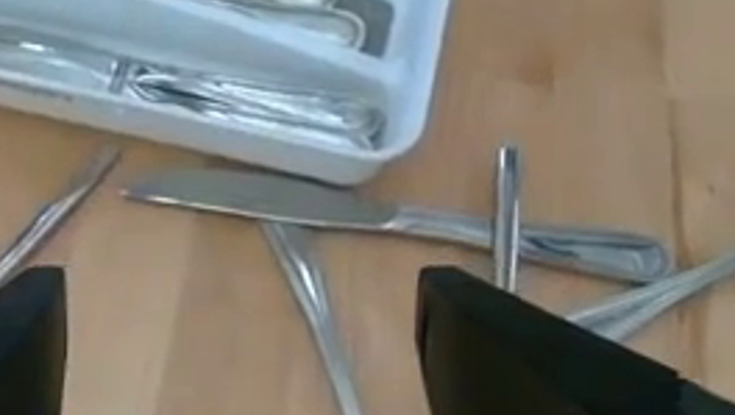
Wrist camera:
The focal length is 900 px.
Tell me the distance from the viewpoint to the spot at (x=165, y=343).
About 34.1 centimetres
Depth of the spot at (x=140, y=190) from the viewer?
About 36.3 centimetres
Am I right that the spot at (x=34, y=313) is closer to the camera than the spot at (x=123, y=355), or not? Answer yes or no.
Yes
How far is the spot at (x=254, y=151) from me, looking through this camera?
About 36.0 centimetres
Estimate the true distance between the spot at (x=123, y=355) and the spot at (x=385, y=232).
About 11.4 centimetres
